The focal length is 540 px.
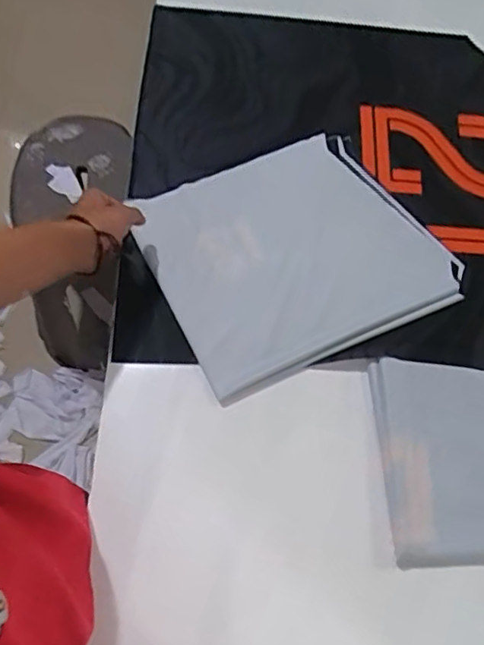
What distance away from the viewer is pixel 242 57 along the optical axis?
95.9 cm

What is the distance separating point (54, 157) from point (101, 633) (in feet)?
3.519

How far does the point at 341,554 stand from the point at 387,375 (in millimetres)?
237

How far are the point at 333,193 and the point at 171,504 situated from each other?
20.24 inches

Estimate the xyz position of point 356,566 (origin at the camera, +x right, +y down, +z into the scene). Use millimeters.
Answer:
(136, 289, 583)

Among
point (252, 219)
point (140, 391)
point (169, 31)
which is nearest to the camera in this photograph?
point (140, 391)

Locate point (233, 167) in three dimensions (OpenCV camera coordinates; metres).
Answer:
(-0.005, -0.207, 0.902)

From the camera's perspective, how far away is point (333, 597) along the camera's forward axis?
0.575 m

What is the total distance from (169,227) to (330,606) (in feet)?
1.824

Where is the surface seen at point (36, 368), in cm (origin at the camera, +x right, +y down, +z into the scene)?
(-56.2, 15.4, 159.4)

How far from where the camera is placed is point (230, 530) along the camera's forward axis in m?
0.629

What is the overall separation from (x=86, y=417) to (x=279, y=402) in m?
0.950

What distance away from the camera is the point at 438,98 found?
3.477ft

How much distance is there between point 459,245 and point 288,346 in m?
0.290

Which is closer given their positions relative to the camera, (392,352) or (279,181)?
(392,352)

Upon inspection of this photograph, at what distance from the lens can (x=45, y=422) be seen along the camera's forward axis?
1488 millimetres

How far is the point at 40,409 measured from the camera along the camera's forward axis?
4.965 ft

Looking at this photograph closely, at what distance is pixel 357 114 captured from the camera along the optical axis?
92.9 cm

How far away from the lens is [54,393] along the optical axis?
1541 millimetres

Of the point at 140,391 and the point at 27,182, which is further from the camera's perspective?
the point at 27,182

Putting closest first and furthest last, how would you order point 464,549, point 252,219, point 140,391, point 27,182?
point 464,549
point 140,391
point 252,219
point 27,182

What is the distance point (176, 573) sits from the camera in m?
0.609

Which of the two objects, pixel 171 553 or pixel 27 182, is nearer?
pixel 171 553
